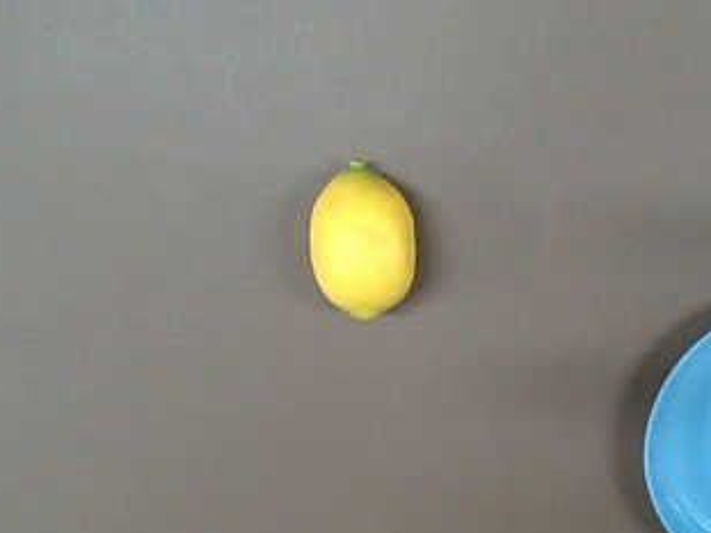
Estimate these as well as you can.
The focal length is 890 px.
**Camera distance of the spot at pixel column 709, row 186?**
About 53.0 centimetres from the camera.

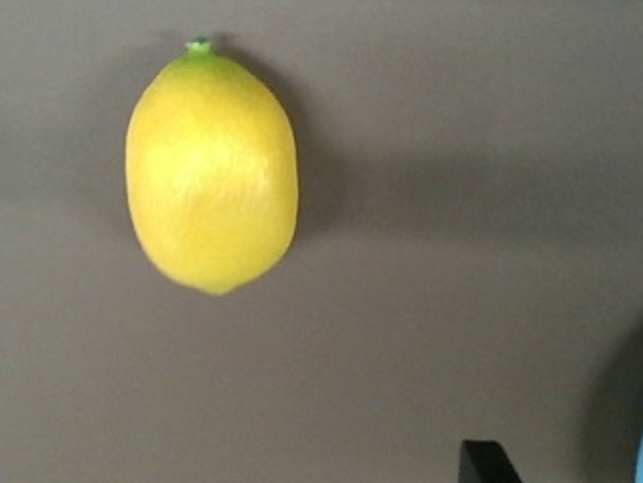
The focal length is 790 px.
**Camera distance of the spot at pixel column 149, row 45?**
About 29.5 centimetres from the camera.

